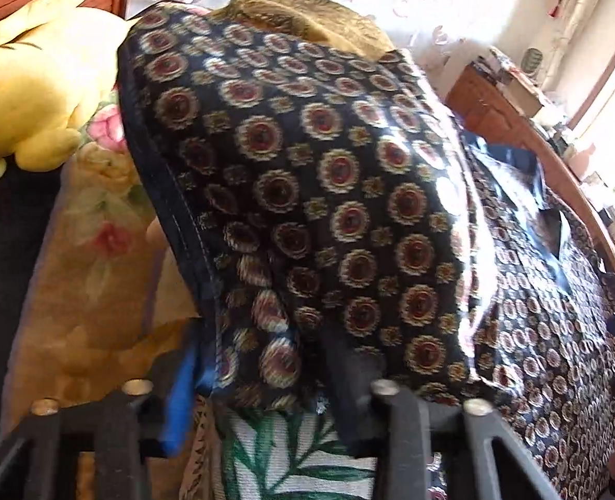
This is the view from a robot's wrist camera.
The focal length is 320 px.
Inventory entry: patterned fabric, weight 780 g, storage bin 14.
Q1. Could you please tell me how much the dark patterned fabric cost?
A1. Sorry, the photo can't show its price.

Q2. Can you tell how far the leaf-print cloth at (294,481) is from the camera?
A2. 0.094 m

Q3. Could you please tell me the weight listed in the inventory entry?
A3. The listed weight is 780 g.

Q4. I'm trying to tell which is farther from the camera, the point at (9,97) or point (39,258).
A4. Point (39,258)

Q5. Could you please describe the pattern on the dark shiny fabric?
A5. It has rows of round, reddish-centred medallions with smaller motifs between them.

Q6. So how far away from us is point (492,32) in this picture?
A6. 1.608 m

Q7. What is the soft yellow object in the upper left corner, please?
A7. It looks like a plush toy.

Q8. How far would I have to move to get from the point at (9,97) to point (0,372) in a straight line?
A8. 0.309 m

